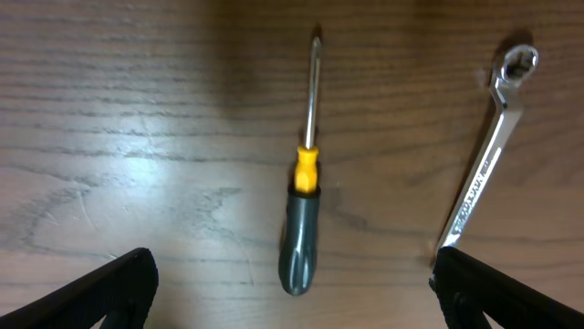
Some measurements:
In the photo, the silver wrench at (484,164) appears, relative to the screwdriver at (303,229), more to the right.
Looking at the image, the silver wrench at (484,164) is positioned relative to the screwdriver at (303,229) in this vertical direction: up.
